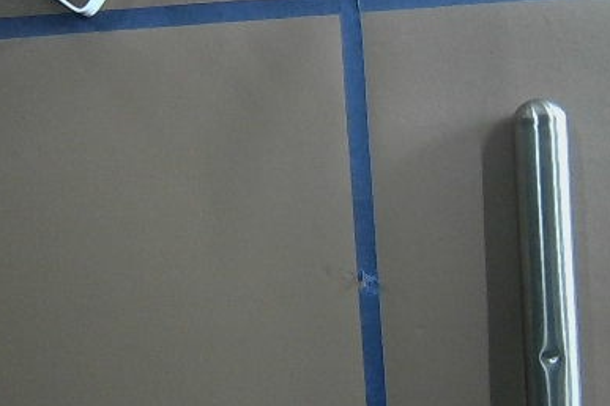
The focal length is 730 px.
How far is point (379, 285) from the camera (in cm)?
35.2
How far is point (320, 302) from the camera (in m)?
0.35
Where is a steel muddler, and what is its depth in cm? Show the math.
Position in the image: (550, 326)
Edge pixels: (524, 325), (579, 324)
Size in pixels = sqrt((579 - 524)**2 + (325 - 324)**2) = 55 px
Real size ~ 2.6 cm
Depth = focal length * real size / size in pixels = 730 * 2.6 / 55 = 34.5 cm
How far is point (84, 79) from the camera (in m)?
0.34
